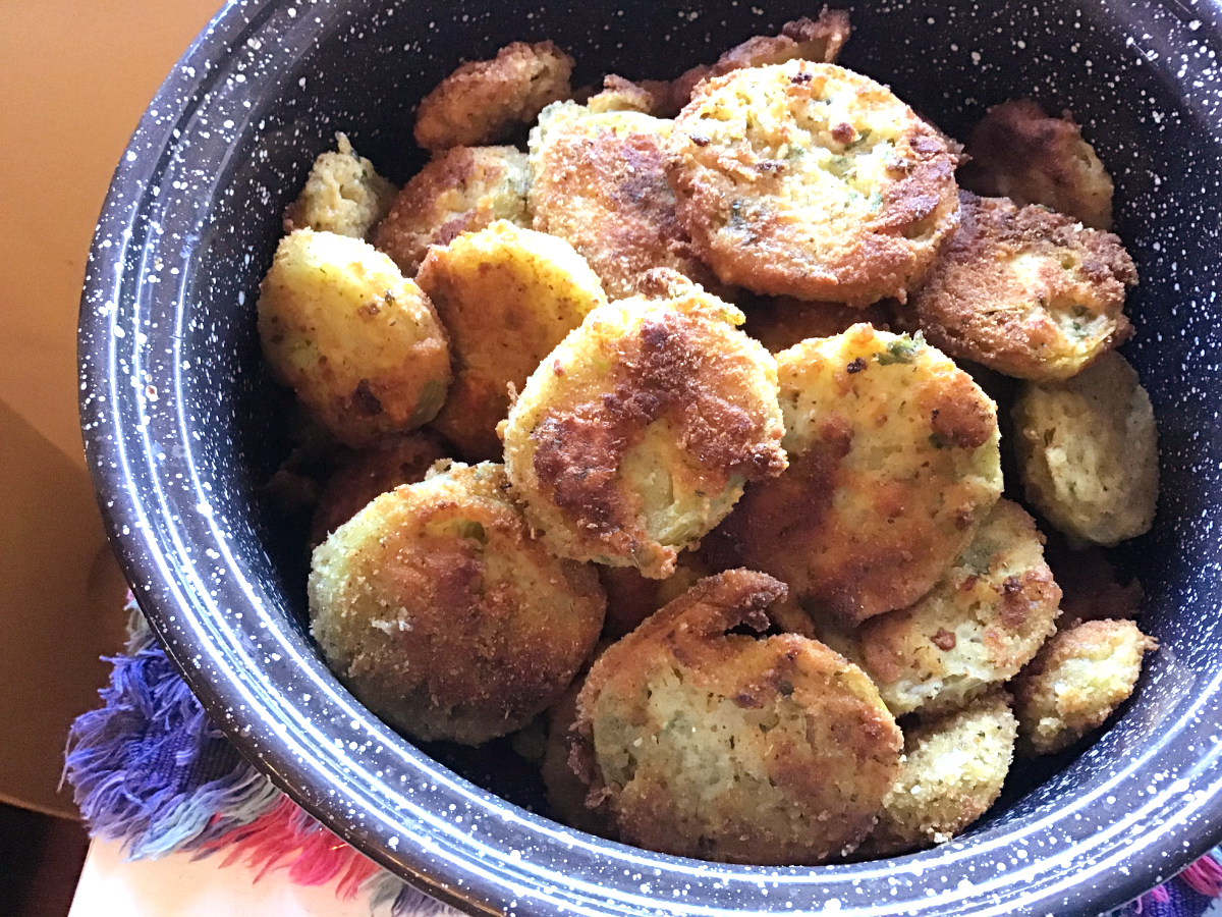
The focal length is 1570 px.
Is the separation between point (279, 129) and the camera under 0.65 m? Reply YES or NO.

YES

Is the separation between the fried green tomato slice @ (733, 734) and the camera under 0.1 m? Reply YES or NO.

NO

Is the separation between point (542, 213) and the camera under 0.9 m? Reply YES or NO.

YES

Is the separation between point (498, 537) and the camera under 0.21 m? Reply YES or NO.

NO

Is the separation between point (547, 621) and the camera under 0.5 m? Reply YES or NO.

YES

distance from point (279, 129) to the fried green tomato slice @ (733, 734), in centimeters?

My estimate is 17.6 cm.

